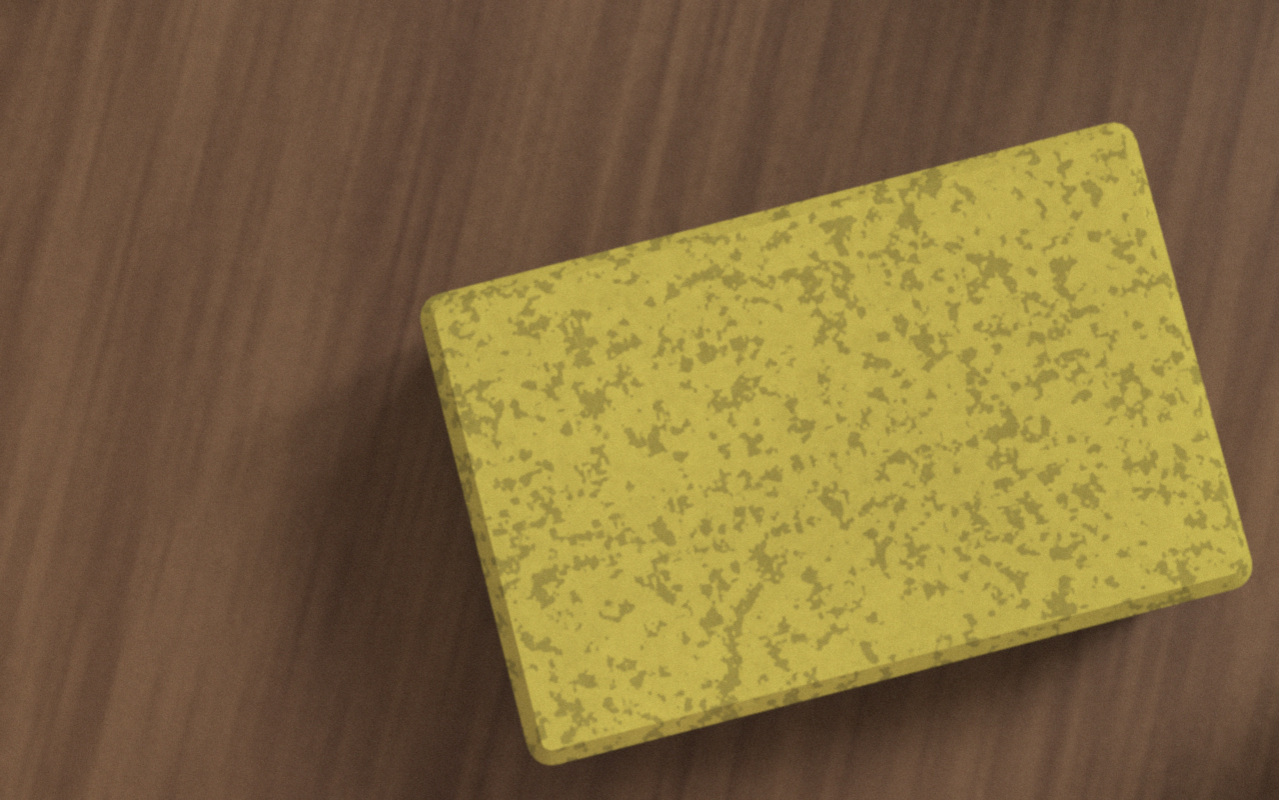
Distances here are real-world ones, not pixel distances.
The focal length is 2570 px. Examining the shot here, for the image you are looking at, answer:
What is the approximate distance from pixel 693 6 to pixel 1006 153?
61 millimetres

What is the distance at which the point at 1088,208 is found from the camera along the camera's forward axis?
0.332 metres

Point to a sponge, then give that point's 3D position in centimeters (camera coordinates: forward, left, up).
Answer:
(833, 443), at (32.9, -2.5, -0.6)

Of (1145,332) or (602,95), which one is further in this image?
(602,95)

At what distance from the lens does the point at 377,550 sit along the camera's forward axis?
36.7 cm

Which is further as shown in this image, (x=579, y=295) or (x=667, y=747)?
(x=667, y=747)

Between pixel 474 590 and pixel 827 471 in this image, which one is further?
pixel 474 590

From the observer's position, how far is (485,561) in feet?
1.082

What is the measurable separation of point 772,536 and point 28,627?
0.112 meters

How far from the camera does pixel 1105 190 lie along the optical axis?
0.332 metres

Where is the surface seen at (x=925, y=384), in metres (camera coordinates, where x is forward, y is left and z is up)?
(0.330, -0.037, 0.002)

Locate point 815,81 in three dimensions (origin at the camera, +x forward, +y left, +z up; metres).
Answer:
(0.372, -0.026, 0.046)

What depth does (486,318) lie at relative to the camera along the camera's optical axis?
331mm

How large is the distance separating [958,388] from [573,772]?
0.082 m

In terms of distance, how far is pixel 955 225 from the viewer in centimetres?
33.2

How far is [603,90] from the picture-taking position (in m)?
0.372

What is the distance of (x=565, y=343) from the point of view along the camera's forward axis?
330mm

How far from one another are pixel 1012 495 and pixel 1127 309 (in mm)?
28
